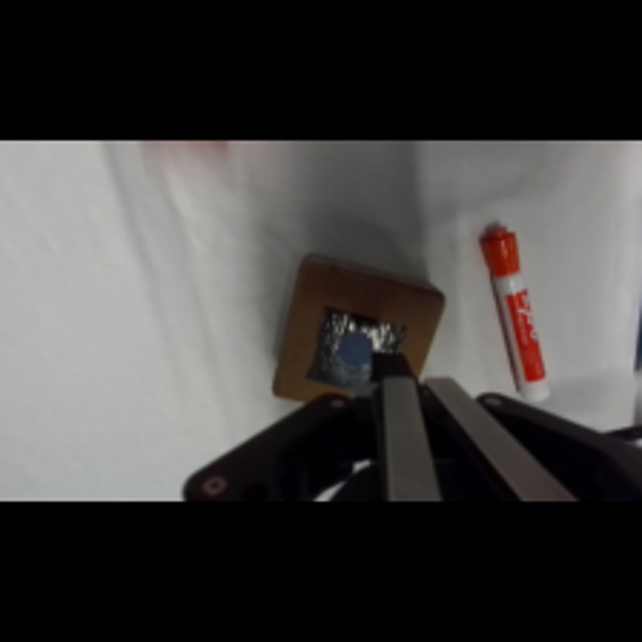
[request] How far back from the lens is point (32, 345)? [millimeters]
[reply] Looks like 253 mm.
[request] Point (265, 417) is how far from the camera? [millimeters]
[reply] The depth is 268 mm.
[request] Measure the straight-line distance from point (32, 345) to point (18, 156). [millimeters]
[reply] Somewhere around 128 mm.
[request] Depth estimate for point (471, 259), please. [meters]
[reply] It's about 0.230 m away.
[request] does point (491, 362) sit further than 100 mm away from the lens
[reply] yes
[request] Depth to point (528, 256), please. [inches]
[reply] That's 9.0 in.
